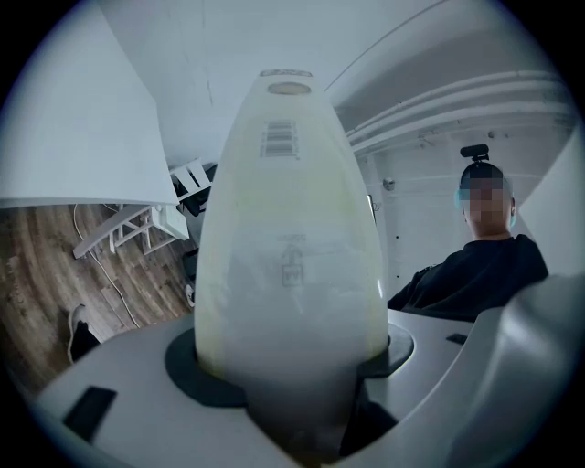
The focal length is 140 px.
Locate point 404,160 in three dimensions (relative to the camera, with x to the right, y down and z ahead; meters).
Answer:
(1.956, -1.292, 1.845)

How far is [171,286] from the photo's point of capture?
113.4cm

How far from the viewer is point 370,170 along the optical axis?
2402 mm

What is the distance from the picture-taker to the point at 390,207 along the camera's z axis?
2.42 m

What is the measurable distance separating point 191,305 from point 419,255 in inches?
150.31

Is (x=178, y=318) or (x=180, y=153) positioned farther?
(x=180, y=153)

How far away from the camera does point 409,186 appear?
1.97 meters

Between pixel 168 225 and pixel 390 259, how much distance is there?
12.360 feet

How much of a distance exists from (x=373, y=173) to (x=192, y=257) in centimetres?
356.8

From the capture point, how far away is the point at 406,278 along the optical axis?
250.4cm

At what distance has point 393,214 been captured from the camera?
7.941 ft

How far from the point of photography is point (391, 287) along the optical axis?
9.460 feet

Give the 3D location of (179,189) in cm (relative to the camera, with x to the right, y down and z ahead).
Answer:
(-154.8, -61.5, 154.0)

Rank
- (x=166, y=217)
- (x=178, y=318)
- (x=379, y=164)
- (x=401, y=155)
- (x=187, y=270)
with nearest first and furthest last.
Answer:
1. (x=166, y=217)
2. (x=178, y=318)
3. (x=187, y=270)
4. (x=401, y=155)
5. (x=379, y=164)

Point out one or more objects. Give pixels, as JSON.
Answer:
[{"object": "barcode sticker", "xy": [281, 140]}, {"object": "box", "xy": [291, 257]}]

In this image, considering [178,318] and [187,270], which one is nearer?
[178,318]

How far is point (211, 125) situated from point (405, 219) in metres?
3.33

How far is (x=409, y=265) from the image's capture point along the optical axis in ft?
7.86
